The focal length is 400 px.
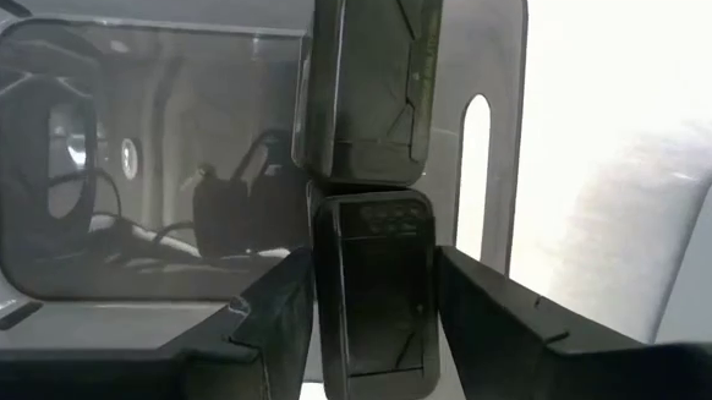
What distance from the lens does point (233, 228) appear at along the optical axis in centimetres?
18.2

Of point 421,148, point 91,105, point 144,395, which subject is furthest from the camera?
point 91,105

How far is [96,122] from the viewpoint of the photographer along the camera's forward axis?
6.62 inches

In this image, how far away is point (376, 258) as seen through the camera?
9.8cm

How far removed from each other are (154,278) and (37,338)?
61 millimetres

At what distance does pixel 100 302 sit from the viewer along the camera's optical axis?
17.9 centimetres

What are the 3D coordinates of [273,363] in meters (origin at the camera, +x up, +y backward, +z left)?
(-0.027, -0.064, 0.013)

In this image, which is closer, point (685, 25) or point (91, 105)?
point (91, 105)

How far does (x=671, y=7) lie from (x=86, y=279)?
1.010 feet

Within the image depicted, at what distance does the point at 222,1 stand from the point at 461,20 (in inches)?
4.30

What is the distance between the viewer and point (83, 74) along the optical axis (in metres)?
0.165

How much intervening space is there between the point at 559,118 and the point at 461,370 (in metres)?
0.152

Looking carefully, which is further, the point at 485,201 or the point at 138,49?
the point at 485,201

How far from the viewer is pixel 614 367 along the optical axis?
0.047 meters

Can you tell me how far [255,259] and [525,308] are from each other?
0.453ft

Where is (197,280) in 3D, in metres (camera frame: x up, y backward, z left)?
(-0.038, -0.183, 0.074)

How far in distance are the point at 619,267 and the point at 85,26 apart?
0.278 meters

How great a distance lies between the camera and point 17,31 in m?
0.162

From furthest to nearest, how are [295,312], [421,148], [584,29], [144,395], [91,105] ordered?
[584,29]
[91,105]
[421,148]
[295,312]
[144,395]

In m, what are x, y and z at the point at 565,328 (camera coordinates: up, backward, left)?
(-0.021, -0.064, -0.034)

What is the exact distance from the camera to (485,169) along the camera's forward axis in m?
0.195

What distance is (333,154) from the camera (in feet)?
0.326
